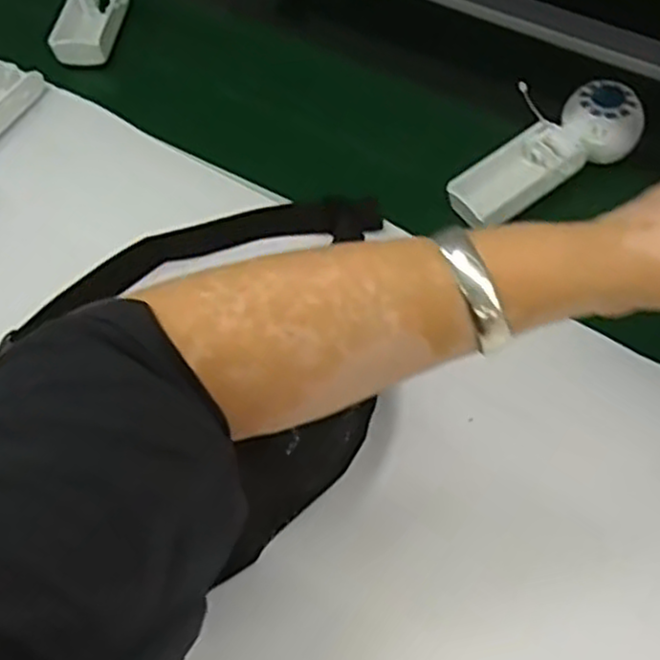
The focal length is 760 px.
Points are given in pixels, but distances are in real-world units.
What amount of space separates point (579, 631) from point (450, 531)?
0.096 metres

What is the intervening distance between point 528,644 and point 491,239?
0.854 ft

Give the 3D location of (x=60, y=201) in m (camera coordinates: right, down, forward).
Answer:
(-0.225, -0.109, 0.690)

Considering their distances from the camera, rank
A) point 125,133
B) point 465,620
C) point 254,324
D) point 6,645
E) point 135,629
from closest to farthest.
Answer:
1. point 6,645
2. point 135,629
3. point 254,324
4. point 465,620
5. point 125,133

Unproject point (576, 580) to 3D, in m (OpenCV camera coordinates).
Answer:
(0.153, 0.154, 0.448)

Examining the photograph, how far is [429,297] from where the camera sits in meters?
0.314

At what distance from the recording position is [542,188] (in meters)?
0.584

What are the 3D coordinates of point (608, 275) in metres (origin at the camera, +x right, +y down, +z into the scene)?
(0.119, -0.023, 0.308)

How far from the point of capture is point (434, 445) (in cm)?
47.5

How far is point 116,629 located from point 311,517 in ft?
0.795

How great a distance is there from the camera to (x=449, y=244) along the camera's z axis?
1.084ft

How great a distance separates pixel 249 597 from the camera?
0.438 m

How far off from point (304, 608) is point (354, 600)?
30mm

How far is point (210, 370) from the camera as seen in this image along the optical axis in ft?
1.023

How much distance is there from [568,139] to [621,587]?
0.343m

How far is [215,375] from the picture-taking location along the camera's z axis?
31.3cm

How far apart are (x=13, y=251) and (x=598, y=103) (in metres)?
0.486

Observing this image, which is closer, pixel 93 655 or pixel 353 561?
pixel 93 655

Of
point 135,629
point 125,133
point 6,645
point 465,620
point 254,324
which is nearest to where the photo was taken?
point 6,645

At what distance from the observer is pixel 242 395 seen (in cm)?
32.2

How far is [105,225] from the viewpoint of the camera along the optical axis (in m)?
0.714

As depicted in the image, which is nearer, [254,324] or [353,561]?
[254,324]

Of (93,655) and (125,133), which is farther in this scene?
(125,133)
